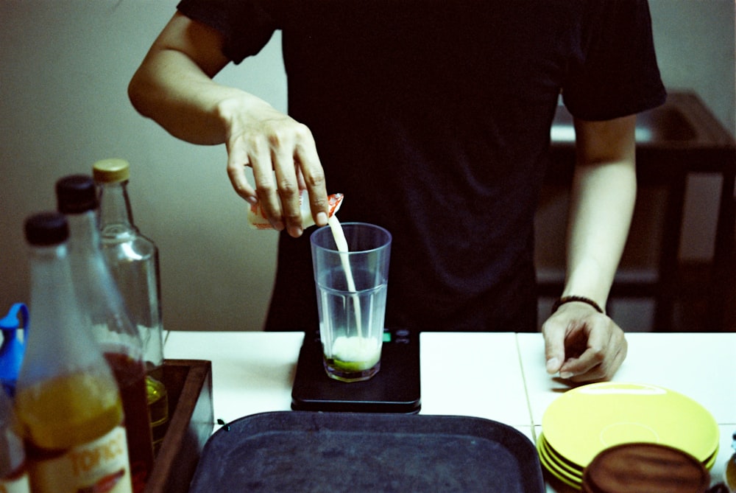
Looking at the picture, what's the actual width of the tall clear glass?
Approx. 68 mm
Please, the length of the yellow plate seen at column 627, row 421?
Approx. 169 mm
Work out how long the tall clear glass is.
Approx. 162 mm
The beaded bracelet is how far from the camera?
Approx. 1304 mm
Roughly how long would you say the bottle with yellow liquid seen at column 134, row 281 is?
Approx. 268 mm
